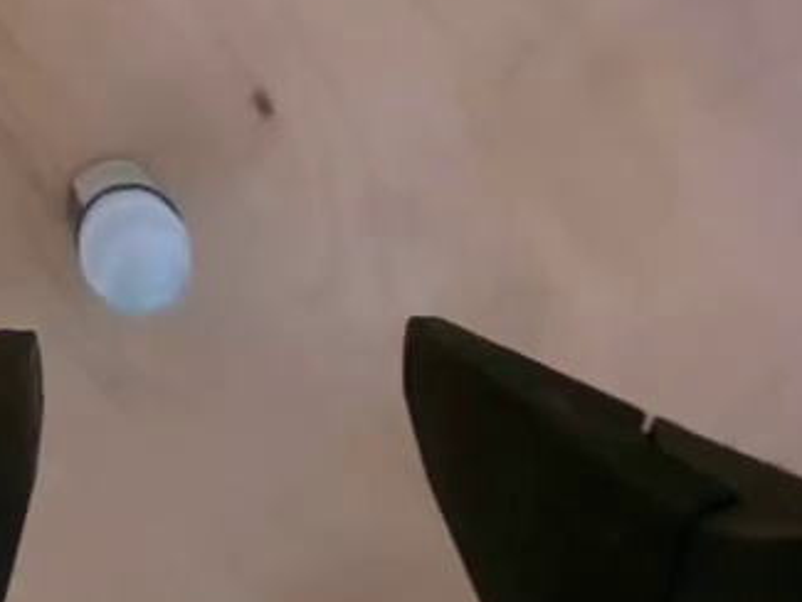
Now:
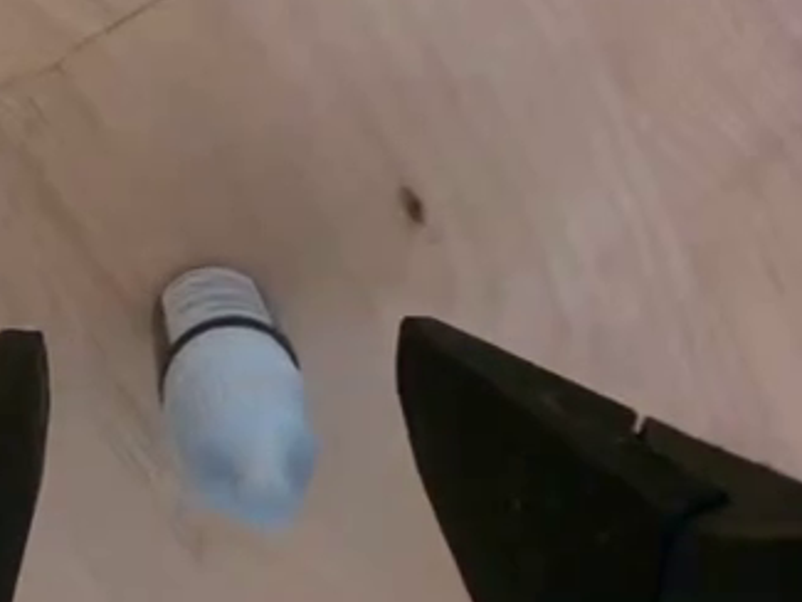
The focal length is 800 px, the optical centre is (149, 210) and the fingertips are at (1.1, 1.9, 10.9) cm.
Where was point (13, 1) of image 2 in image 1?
out of view
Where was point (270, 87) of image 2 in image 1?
[149, 17]
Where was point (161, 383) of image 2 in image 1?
[77, 250]
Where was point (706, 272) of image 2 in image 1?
[486, 147]
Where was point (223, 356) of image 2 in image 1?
[119, 211]
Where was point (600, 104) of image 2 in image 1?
[401, 23]
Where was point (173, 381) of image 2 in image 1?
[84, 240]
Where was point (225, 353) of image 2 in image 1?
[121, 209]
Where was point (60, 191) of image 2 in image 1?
out of view
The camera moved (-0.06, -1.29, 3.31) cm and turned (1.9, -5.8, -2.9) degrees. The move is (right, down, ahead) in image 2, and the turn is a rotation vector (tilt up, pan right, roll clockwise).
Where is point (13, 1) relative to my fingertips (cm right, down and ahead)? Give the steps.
Match in image 1: out of view, so can't triangulate
Depth by eye ≈ 10.9 cm
Right of the camera = (x - centre x) × depth / focal length = (13 - 149) × 10.9 / 800 = -1.9 cm
Down from the camera = (y - centre y) × depth / focal length = (1 - 210) × 10.9 / 800 = -2.8 cm
From the fingertips = (right, down, depth) - fingertips = (-1.9, -2.8, 10.9) - (1.1, 1.9, 10.9) = (-3.0, -4.7, 0.0) cm
Would closing now pinch that exact spot? no
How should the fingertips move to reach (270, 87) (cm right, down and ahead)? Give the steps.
Match in image 1: (149, 17)
Lens distortion: small
Corrected for the turn = (149, 17) rotated by (-1.9, 5.8, 2.9) degrees = (239, 46)
Disparity in y = 46 - 87 = -41 px
Pixels from centre = 46 - 210 = -164 px
Depth = (focal length × move down - pixels from centre × move ahead) / disparity = (800 × (-1.29) - (-164) × 3.31) / (-41) = (-1032 - (-542.84)) / (-41) = -489.16 / (-41) = 11.9 cm
Right of the camera = (x - centre x) × depth / focal length = (270 - 149) × 11.9 / 800 = 1.8 cm
Down from the camera = (y - centre y) × depth / focal length = (87 - 210) × 11.9 / 800 = -1.8 cm
From the fingertips = (right, down, depth) - fingertips = (1.8, -1.8, 11.9) - (1.1, 1.9, 10.9) = (0.7, -3.7, 1.0) cm
Would closing now pinch that exact spot? no
